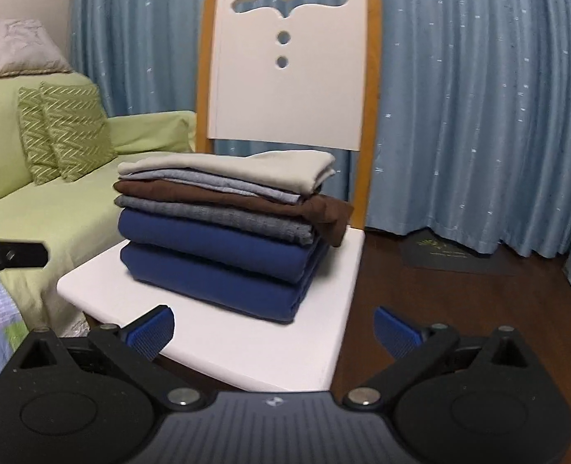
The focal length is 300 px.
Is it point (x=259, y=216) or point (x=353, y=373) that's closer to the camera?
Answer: point (x=259, y=216)
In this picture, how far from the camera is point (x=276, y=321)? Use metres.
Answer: 0.334
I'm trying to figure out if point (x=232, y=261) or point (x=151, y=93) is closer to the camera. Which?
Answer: point (x=232, y=261)
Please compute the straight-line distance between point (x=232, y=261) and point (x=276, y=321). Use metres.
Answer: 0.086
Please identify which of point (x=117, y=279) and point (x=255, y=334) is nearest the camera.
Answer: point (x=255, y=334)
